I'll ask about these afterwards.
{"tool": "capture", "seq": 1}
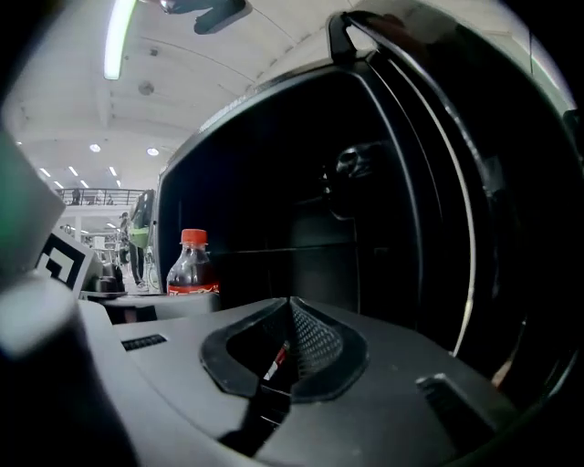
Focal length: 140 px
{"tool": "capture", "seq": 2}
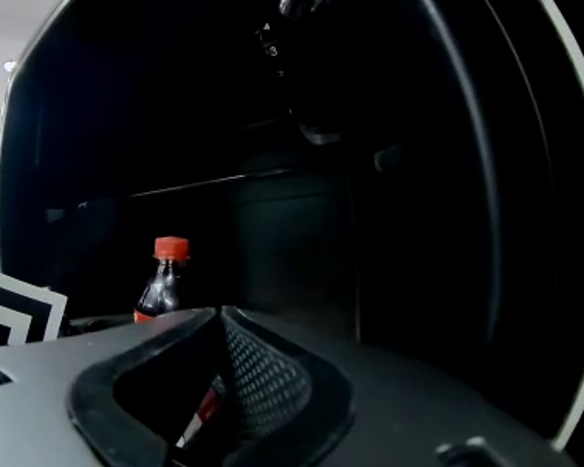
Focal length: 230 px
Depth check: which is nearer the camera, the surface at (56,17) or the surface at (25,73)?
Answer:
surface at (56,17)
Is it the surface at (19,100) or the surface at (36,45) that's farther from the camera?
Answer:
surface at (19,100)
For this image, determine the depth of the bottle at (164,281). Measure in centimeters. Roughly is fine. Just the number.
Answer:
17
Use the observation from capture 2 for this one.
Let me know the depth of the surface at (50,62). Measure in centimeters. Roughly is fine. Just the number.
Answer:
10
